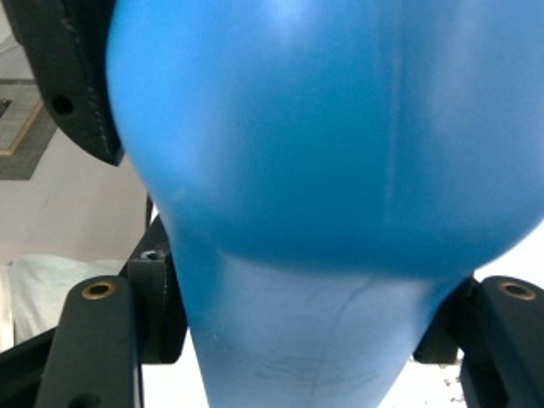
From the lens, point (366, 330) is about 61 mm away.
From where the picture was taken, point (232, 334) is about 66 mm away.
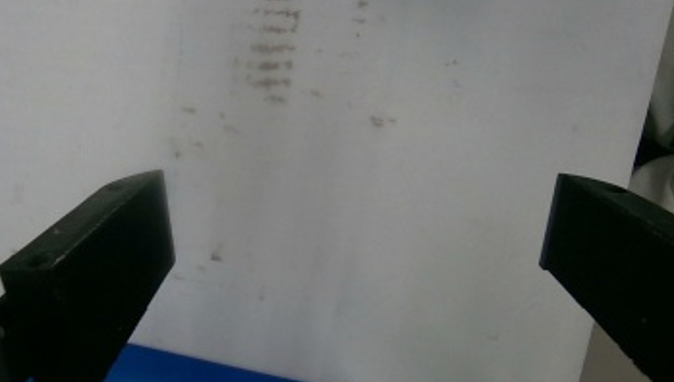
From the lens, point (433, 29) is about 260 mm away.
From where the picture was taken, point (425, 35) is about 260 mm away.
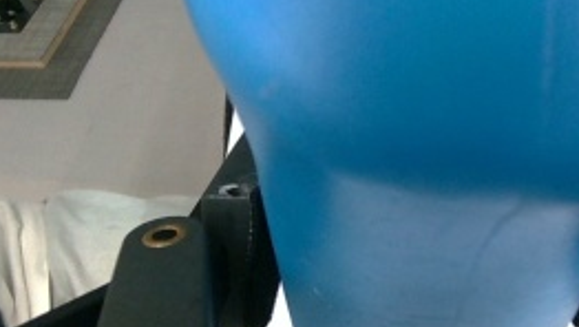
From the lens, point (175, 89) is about 1252 mm away.
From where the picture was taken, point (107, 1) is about 1492 mm away.
